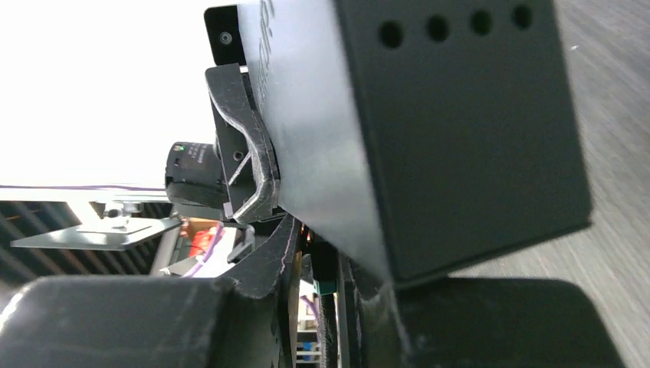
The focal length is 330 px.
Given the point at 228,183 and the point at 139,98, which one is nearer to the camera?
the point at 228,183

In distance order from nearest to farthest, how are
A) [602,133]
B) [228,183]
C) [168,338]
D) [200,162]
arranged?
[168,338] → [602,133] → [228,183] → [200,162]

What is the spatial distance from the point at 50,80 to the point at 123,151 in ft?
0.551

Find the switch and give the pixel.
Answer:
(429, 130)

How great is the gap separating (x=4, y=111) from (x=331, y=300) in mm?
753

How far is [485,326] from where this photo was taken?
0.101 feet

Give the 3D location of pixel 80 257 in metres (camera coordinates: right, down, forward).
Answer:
(-1.755, 0.513, 2.337)

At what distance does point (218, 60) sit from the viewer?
0.789 ft

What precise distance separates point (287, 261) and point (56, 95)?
0.674 meters

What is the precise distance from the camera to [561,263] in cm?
18.0

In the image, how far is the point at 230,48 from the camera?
0.239 m

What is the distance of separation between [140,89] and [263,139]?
53.1 cm

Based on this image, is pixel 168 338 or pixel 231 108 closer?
pixel 168 338

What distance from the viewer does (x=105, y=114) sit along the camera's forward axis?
1.958 ft

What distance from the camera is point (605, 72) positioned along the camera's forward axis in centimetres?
15.5

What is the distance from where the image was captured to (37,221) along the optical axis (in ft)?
6.662

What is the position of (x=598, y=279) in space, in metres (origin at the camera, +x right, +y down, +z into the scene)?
(0.130, 0.045, 0.157)

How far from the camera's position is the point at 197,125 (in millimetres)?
621

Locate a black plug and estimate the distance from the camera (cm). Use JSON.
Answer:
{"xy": [323, 261], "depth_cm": 11.7}
